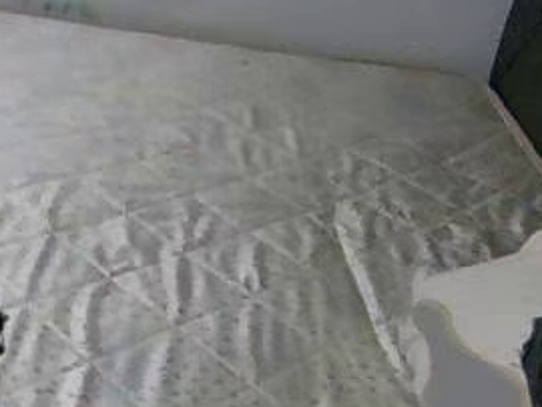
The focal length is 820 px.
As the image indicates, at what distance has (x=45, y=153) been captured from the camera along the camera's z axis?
96.1 cm

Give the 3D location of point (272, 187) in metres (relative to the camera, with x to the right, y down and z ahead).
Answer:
(0.000, -0.017, 0.992)

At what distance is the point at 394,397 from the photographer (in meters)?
0.708

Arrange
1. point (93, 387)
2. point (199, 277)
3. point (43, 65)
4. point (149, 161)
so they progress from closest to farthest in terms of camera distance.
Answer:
1. point (93, 387)
2. point (199, 277)
3. point (149, 161)
4. point (43, 65)

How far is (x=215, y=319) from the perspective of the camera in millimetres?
750

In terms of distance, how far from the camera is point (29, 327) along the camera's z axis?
68.9cm

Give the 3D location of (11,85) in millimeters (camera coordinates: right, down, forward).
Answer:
(-354, -160, 1111)

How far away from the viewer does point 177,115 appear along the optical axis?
1.119 m

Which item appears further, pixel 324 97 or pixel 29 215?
pixel 324 97

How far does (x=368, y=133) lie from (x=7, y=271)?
58.7 centimetres

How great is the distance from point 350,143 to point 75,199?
41.2 cm

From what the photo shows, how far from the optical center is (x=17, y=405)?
606mm

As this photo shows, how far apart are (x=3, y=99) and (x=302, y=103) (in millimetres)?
424

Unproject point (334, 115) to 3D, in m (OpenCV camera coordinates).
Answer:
(0.088, -0.123, 1.204)

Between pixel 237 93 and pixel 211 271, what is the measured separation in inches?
18.00

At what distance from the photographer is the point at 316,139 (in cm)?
112.3

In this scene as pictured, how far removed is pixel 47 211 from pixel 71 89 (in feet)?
1.066

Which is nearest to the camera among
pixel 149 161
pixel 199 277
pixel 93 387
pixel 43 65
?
pixel 93 387

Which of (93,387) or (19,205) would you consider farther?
(19,205)

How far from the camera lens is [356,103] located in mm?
1252

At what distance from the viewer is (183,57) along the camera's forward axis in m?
1.304

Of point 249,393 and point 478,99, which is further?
point 478,99

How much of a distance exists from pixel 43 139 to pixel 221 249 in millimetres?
292
